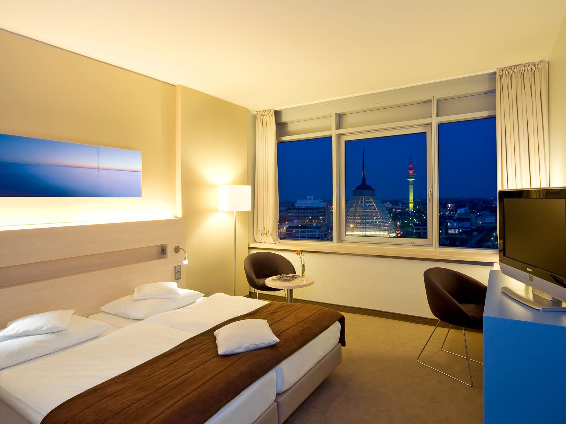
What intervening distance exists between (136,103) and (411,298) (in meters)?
3.85

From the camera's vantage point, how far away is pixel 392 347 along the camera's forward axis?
3.48 m

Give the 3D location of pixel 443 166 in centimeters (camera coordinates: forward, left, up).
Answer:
(440, -202, 57)

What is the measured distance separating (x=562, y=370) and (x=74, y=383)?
234cm

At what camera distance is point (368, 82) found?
13.7ft

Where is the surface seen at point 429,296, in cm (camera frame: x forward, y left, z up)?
(301, -126, -73)

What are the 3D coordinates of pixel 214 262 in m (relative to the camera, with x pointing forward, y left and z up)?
(4.68, 0.92, -0.68)

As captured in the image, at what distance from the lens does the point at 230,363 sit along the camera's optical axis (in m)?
2.03

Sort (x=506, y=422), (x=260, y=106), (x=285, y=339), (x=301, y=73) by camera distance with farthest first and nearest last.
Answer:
(x=260, y=106) > (x=301, y=73) > (x=285, y=339) > (x=506, y=422)

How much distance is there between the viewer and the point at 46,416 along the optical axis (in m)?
1.62

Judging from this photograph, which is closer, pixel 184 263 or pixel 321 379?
pixel 321 379

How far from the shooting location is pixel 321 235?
17.5 feet

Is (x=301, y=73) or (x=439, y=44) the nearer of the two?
(x=439, y=44)

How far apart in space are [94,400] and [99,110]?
2724 mm

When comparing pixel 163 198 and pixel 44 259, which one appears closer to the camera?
pixel 44 259

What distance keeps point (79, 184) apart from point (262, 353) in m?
2.34

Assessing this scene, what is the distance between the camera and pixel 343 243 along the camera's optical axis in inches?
200

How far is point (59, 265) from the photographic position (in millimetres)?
2998

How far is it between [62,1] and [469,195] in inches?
174

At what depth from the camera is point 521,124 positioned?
3.66 metres

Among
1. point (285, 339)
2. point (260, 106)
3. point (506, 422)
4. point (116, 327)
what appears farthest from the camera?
point (260, 106)

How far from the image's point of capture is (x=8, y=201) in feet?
9.16

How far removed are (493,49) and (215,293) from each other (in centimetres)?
382
